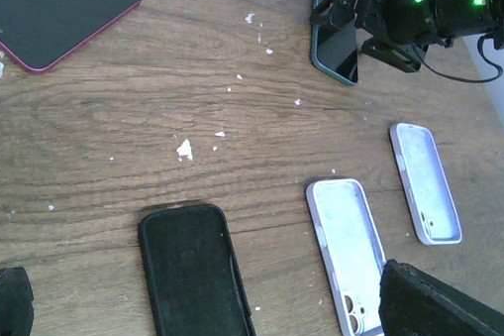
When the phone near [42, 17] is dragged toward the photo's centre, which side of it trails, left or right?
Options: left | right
left
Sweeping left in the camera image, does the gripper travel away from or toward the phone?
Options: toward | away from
toward
